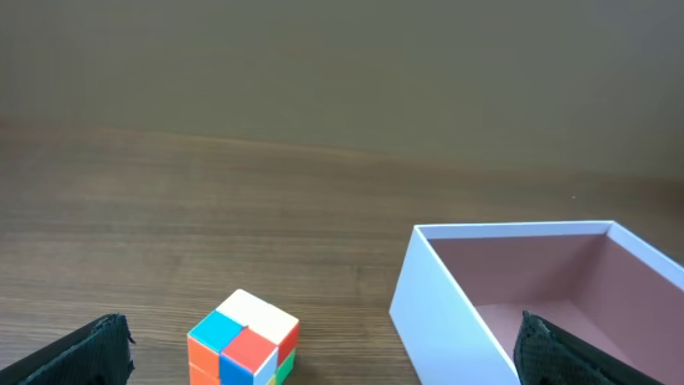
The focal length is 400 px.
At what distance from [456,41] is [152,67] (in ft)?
1.389

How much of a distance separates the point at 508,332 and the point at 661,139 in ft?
1.843

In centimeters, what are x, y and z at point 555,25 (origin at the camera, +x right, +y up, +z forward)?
(29.8, 23.3, 57.1)

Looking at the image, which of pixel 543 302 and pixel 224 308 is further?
pixel 543 302

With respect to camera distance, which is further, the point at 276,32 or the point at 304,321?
the point at 276,32

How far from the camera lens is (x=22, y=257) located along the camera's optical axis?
1.093 feet

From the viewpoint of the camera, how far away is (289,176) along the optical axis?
21.03 inches

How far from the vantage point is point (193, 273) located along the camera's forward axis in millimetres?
350

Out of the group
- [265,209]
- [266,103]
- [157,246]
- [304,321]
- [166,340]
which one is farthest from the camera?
[266,103]

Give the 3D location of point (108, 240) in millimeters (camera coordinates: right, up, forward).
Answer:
(-221, -45, 371)

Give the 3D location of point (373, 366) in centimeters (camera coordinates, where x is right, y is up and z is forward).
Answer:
(2.2, -12.8, 29.6)

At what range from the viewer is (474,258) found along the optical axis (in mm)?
325

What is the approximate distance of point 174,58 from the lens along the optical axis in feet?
1.771

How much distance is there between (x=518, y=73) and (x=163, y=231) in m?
0.530

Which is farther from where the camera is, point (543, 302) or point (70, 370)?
point (543, 302)

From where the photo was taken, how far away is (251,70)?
559mm

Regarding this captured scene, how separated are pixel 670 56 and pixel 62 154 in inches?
34.12

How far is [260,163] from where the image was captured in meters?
0.555

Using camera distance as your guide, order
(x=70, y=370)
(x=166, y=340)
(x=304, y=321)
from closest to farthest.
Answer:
(x=70, y=370), (x=166, y=340), (x=304, y=321)

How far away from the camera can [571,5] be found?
559 mm

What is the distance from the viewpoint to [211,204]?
450 millimetres

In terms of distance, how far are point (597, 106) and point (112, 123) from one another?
74.2 cm

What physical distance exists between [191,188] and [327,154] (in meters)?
0.215
